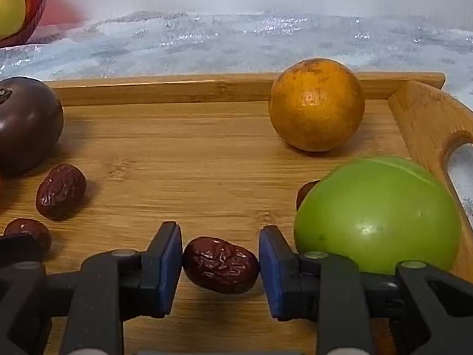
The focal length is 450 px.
What does the tangerine at column 316, row 101 measure across? No need to be exact. Answer in a sentence.
A grasp on the tangerine at column 316, row 101 requires a jaw opening of about 51 millimeters.

Which sits in front relative to the camera, the tangerine at column 316, row 101 or the bamboo tray? Answer in a sentence.
Looking at the tangerine at column 316, row 101 and the bamboo tray, what sits nearer the lens is the tangerine.

Compare the depth of the dark purple fruit at column 14, row 123 and the green apple; which is closer to the camera? Answer in a sentence.
Of the dark purple fruit at column 14, row 123 and the green apple, nearest the camera position is the green apple.

